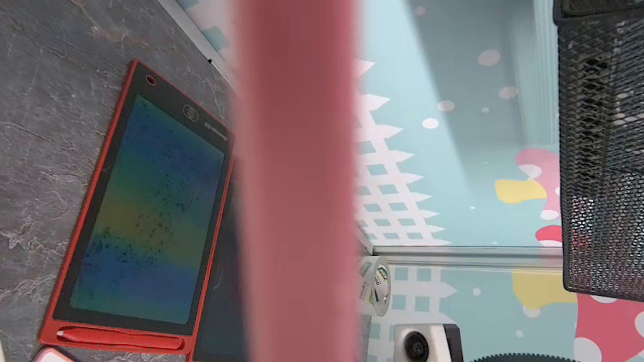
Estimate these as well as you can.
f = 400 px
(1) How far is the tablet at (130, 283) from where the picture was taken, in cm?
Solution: 34.1 cm
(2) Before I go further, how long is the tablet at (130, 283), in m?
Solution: 0.232 m
